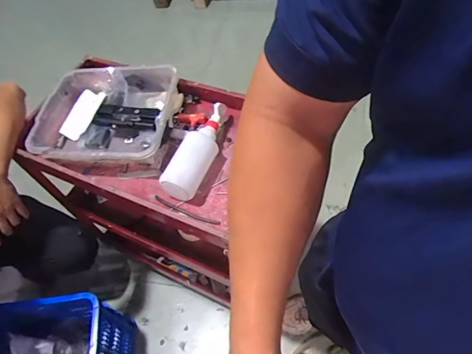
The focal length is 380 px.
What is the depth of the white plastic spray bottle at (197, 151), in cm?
87.6
